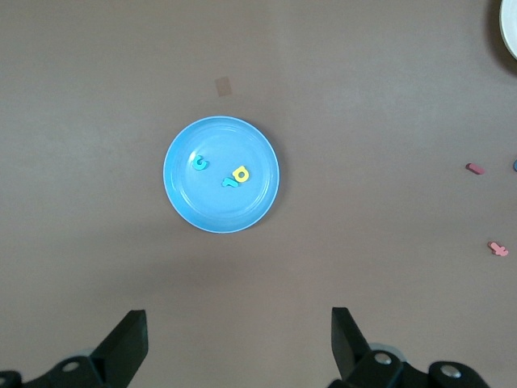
<question>Is the blue plate at pixel x=220, y=201 found on the right side of the jaws from the camera's view? Write 1 for yes and 0 for no.</question>
<answer>0</answer>
<question>Compute the depth of the blue plate at pixel x=220, y=201 in camera coordinates. Report lengths in cm. Leave out the unit.</question>
<answer>55.3</answer>
